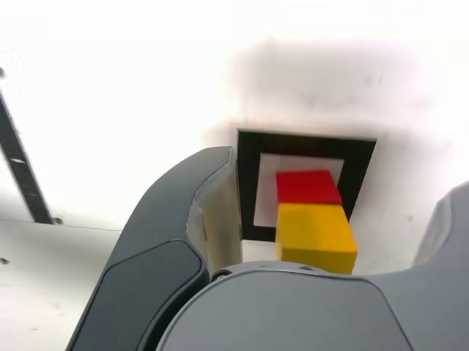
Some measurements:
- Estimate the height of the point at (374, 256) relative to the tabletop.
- It's 0.0 cm up.
